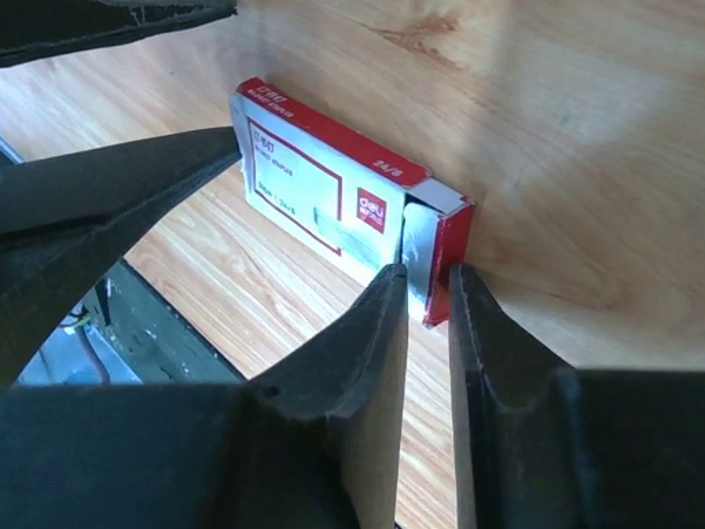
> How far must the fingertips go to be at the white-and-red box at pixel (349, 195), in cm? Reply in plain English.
Distance from the fingertips to the white-and-red box at pixel (349, 195): 2.8 cm.
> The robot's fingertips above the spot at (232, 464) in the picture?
Yes.
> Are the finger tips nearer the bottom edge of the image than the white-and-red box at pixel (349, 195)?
Yes.
